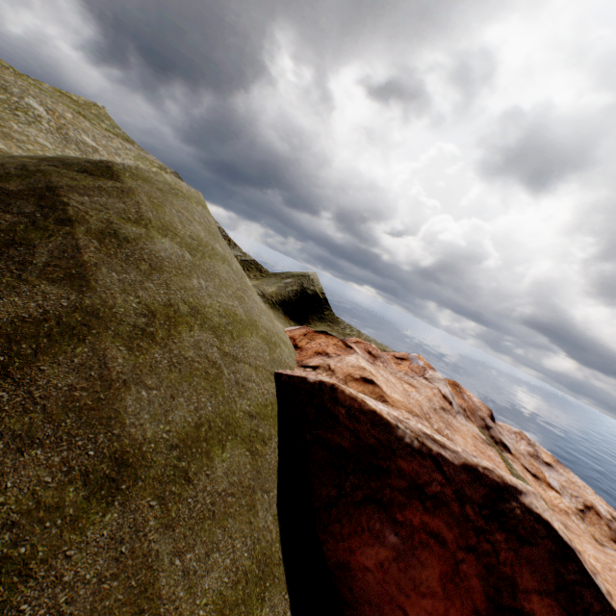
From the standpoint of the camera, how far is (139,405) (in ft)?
24.6

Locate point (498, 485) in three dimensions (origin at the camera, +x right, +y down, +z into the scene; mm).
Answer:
(6466, 6040, 10477)

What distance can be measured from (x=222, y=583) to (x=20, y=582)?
4.00m

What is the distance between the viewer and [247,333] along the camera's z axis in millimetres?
12164

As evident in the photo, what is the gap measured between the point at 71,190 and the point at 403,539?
1557 cm

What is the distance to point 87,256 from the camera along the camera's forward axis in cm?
852

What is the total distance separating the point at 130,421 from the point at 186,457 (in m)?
1.68

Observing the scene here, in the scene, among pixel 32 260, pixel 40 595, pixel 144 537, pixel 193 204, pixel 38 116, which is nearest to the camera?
pixel 40 595

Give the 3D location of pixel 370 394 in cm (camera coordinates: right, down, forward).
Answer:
(266, 369, 1321)

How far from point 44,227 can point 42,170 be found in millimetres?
3440

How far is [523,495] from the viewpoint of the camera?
34.0 feet

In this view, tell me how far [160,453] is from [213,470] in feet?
5.08

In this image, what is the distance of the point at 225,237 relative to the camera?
135 ft

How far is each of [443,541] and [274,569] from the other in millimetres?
5578

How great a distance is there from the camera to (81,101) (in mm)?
56156

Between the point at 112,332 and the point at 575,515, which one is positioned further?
the point at 575,515

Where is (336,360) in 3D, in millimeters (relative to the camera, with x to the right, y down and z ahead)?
(1422, 2627, 15422)

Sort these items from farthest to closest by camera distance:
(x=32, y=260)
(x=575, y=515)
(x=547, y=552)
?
(x=575, y=515)
(x=547, y=552)
(x=32, y=260)

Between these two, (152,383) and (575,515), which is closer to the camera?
(152,383)

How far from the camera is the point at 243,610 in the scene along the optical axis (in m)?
7.32

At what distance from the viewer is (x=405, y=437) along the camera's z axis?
11266mm

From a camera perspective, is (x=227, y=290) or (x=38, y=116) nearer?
(x=227, y=290)

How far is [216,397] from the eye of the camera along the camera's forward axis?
9.33 m
